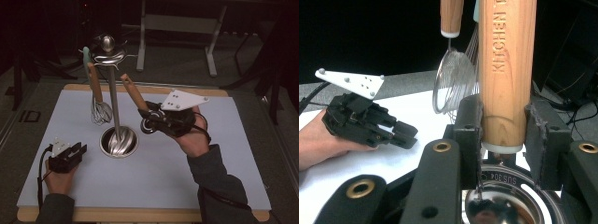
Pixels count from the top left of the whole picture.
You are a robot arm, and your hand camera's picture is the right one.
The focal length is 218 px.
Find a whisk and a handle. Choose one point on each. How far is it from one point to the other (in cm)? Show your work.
Whisk: at (456, 81), depth ≈ 20.4 cm
Handle: at (507, 59), depth ≈ 9.0 cm
Difference in the image plane ≈ 3.4 cm
Depth difference = 20.4 − 9.0 = 11.4 cm
Straight-line distance = √(difference in the image plane² + depth difference²) = √(3.4² + 11.4²) = 11.9 cm
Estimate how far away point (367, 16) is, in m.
1.144
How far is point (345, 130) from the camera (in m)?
0.308
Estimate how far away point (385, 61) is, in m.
1.375
